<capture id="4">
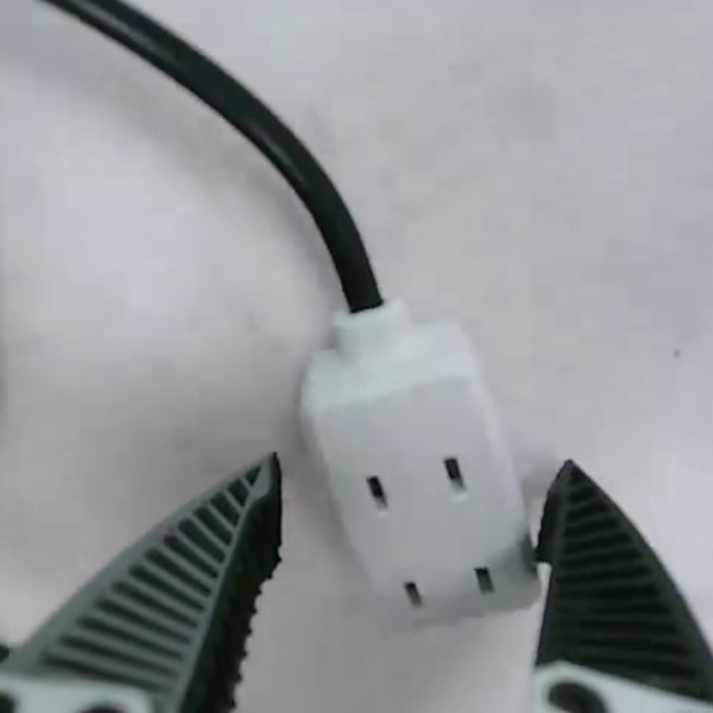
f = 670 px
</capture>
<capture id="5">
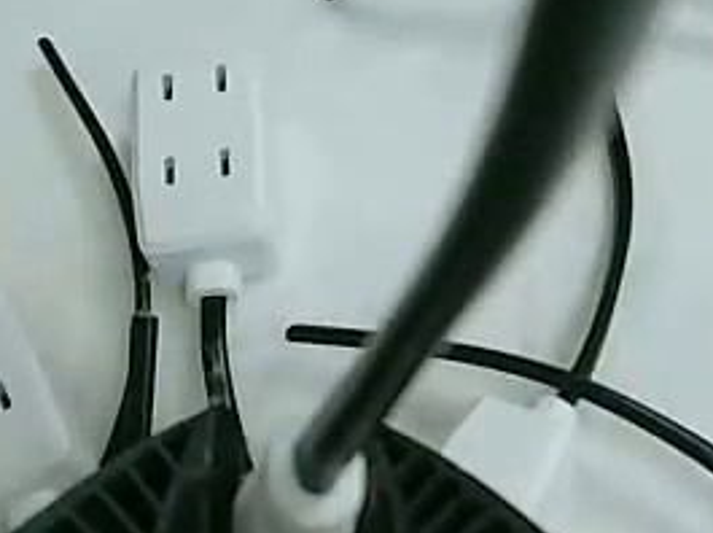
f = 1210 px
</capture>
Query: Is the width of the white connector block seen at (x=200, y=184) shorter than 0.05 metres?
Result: yes
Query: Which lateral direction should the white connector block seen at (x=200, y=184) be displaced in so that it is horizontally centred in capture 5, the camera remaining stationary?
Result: right
